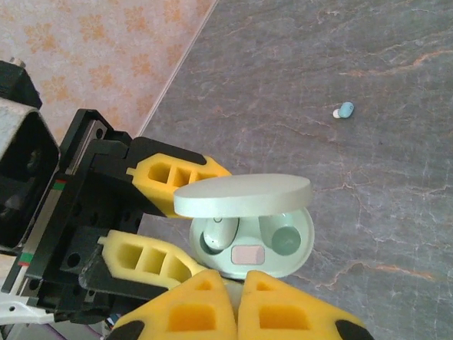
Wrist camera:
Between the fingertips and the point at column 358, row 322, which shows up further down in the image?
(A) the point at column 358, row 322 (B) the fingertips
(A) the point at column 358, row 322
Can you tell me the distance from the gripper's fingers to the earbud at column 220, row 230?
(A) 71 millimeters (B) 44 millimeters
(B) 44 millimeters
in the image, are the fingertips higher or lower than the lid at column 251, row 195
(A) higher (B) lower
(B) lower
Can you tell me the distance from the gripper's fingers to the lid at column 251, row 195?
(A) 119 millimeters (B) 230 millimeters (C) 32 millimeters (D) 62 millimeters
(C) 32 millimeters
